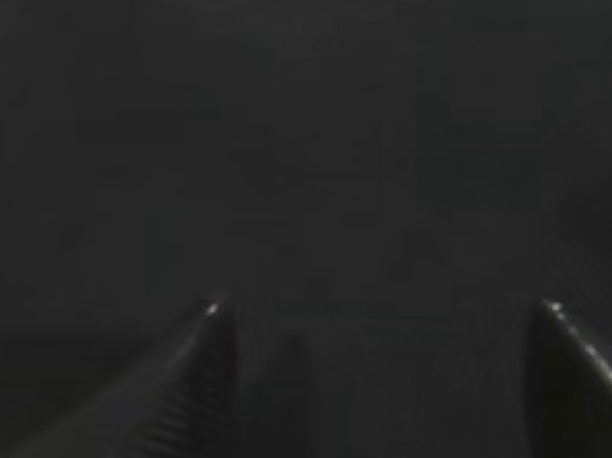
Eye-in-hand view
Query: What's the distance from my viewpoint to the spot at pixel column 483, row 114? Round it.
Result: Its depth is about 32cm.
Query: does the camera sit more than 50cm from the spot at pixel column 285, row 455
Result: no
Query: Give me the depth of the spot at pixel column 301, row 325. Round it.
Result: About 28cm.
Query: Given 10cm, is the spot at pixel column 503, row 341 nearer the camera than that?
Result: no
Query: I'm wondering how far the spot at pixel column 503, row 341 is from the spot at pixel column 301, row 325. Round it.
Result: Approximately 8cm.
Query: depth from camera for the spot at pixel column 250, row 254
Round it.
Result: It's 30cm away.
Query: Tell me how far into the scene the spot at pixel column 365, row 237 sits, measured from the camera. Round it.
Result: It's 30cm away.
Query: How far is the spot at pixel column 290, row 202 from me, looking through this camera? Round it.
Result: Depth: 30cm.
